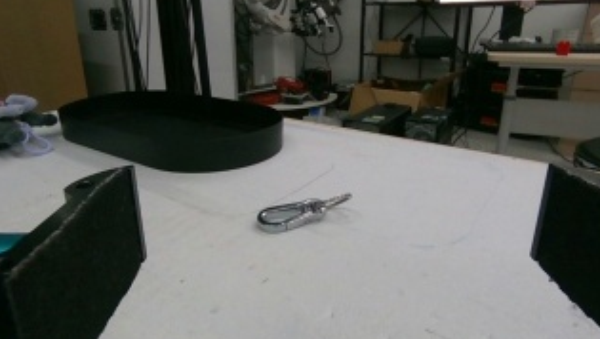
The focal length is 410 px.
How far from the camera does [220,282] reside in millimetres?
221

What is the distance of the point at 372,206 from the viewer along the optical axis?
0.306 metres

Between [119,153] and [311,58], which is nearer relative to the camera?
[119,153]

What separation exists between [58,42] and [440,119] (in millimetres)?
1749

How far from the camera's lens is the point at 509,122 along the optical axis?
1.632m

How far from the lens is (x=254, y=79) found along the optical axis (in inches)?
128.60

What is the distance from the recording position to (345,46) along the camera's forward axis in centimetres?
347.3

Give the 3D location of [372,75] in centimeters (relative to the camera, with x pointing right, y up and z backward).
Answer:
(60.0, 78.5, -344.2)

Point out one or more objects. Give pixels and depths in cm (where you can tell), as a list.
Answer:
- tray [172,130]
- clip [300,212]: 28.7 cm

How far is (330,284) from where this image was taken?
0.219 m

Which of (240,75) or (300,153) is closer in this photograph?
(300,153)

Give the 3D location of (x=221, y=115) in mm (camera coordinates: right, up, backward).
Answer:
(-98, 68, -519)

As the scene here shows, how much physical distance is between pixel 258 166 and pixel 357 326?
8.53 inches

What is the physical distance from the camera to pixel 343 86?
10.943 ft

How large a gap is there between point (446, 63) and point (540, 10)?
2.139 feet

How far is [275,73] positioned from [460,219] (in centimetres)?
302.8

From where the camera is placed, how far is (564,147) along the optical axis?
7.598ft

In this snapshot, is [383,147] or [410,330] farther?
[383,147]
